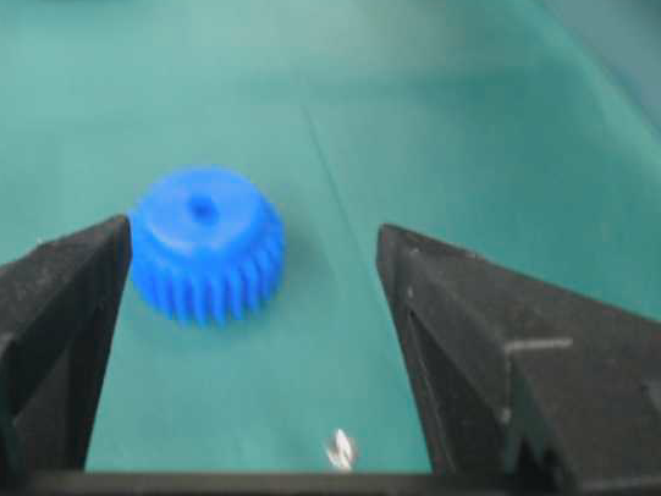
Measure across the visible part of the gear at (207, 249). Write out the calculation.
Real size ≈ 8.0 cm
Edge pixels: (206, 169), (209, 323)
Size in the image = sqrt((209 - 206)^2 + (323 - 169)^2) = 154 px
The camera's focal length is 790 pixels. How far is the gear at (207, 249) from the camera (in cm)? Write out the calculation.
Distance = focal length * real size / size in the image = 790 * 8.0 / 154 = 41.0 cm
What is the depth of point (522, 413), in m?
0.09
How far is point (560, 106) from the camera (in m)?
0.53
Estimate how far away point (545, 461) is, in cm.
8.4
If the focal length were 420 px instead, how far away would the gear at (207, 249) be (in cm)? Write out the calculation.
Distance = focal length * real size / size in the image = 420 * 8.0 / 154 = 21.8 cm
